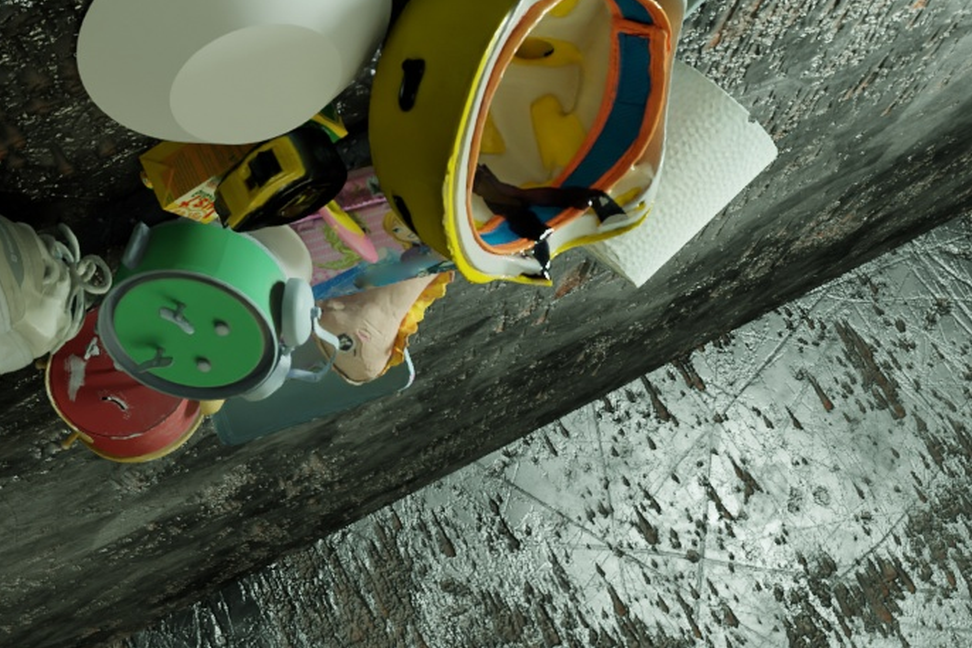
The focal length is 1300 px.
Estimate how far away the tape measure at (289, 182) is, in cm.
80.9
